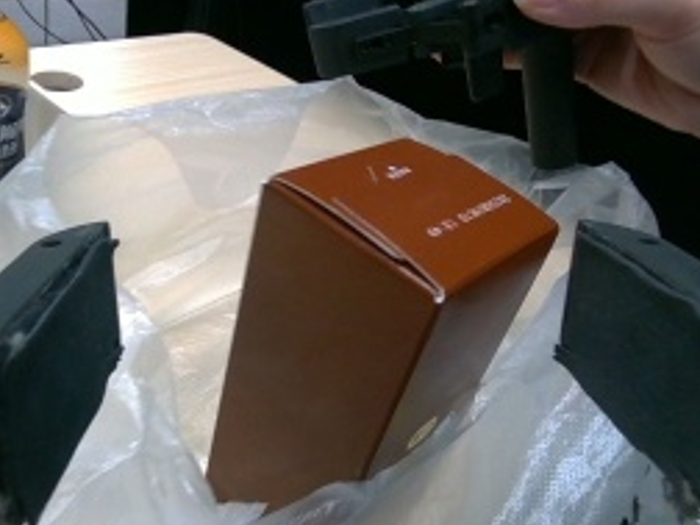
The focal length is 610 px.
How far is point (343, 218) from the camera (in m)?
0.12
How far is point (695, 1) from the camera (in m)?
0.23
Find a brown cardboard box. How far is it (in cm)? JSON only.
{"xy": [398, 251], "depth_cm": 12.0}
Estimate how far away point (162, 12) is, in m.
1.61
